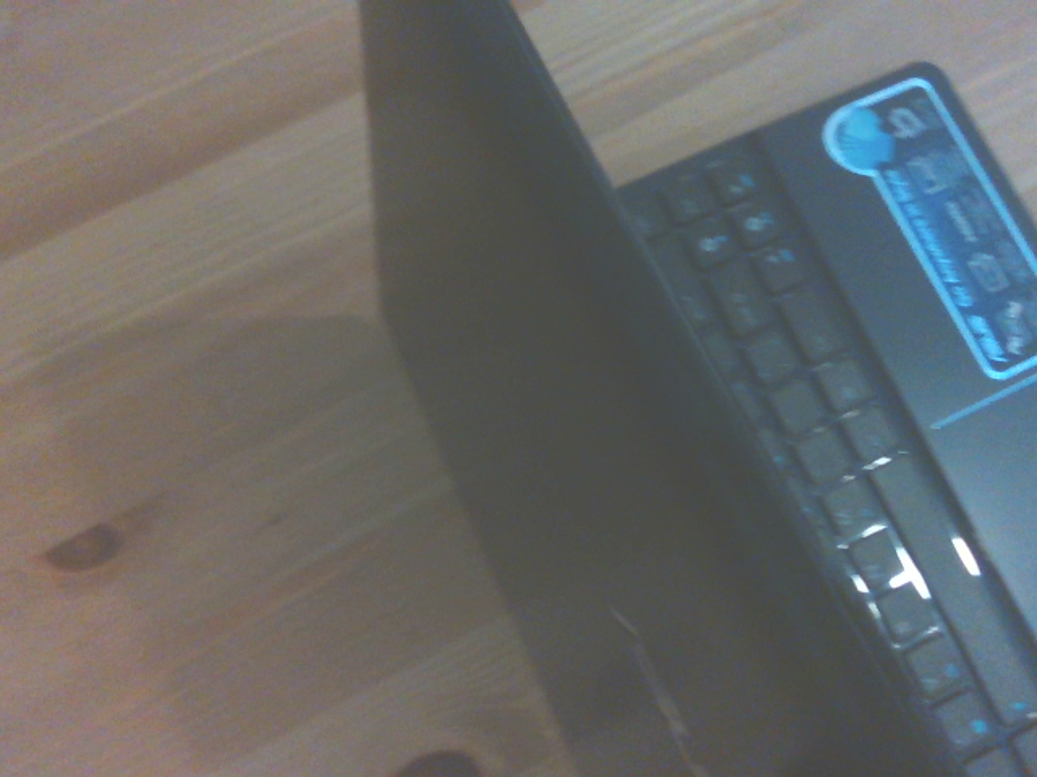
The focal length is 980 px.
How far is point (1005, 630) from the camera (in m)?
0.319
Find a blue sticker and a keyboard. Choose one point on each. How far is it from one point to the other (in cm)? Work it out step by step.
Blue sticker: at (948, 195), depth ~ 35.3 cm
Keyboard: at (810, 423), depth ~ 33.5 cm
Difference in the image plane ~ 9.8 cm
Depth difference = 35.3 - 33.5 = 1.8 cm
Distance = sqrt(difference in the image plane**2 + depth difference**2) = sqrt(9.8**2 + 1.8**2) = 10.0 cm
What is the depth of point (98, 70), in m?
0.376
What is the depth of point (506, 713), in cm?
32.0
